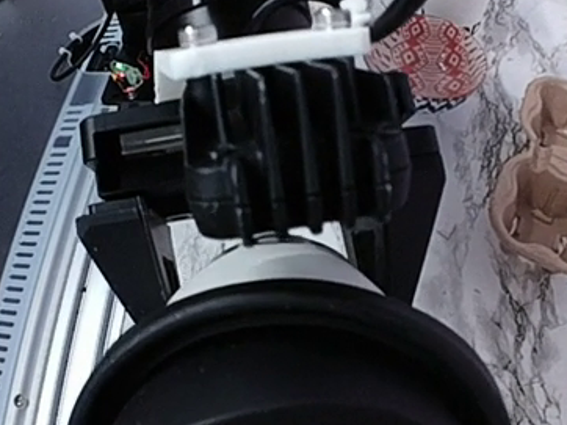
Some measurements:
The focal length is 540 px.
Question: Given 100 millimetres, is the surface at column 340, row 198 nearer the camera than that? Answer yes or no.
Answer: yes

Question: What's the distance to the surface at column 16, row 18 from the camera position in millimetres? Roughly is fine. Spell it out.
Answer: six hundred thirty-three millimetres

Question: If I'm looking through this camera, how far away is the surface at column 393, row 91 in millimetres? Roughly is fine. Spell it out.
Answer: eighty-one millimetres

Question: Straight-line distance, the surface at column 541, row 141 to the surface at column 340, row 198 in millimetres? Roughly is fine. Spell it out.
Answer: four hundred seventy-four millimetres

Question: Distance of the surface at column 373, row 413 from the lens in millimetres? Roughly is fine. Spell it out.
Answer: seventy-one millimetres

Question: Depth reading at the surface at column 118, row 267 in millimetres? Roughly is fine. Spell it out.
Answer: one hundred fifty-one millimetres

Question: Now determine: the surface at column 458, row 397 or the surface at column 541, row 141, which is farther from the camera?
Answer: the surface at column 541, row 141

